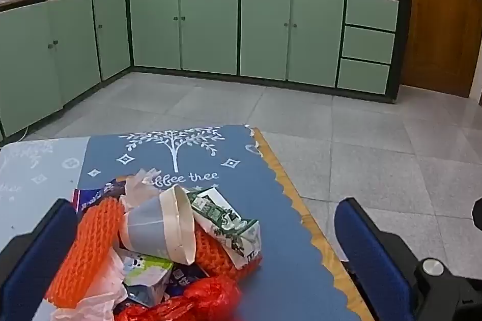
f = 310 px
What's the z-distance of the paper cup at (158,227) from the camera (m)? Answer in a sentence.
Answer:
The paper cup at (158,227) has a depth from the camera of 0.305m.
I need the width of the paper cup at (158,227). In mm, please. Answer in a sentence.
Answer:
The paper cup at (158,227) is approximately 72mm in width.
